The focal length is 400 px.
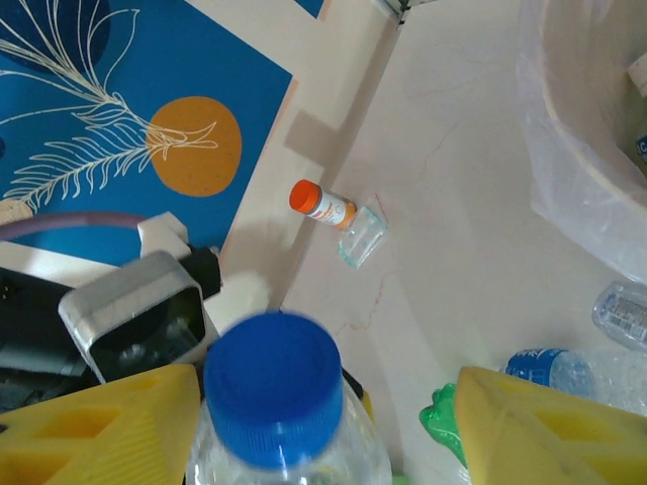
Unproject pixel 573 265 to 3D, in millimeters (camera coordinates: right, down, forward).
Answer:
(265, 24, 414)

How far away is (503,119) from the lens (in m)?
0.522

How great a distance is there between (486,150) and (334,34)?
0.386 meters

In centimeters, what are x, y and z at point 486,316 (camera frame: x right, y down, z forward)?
(19.4, 8.7, 46.6)

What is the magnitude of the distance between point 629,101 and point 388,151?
1.438ft

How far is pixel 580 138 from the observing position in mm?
159

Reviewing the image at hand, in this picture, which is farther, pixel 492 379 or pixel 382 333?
pixel 382 333

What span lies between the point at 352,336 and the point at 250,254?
0.268 m

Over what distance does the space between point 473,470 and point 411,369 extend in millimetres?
457

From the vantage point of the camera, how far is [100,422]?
72 mm

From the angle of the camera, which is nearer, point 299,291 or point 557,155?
point 557,155

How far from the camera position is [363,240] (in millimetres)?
637

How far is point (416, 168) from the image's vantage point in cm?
60.9

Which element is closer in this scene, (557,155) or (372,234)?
(557,155)

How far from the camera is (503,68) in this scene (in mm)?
546

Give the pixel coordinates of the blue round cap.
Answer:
(273, 389)

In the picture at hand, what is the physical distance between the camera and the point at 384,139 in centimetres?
67.8

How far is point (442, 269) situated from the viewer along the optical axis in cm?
52.8
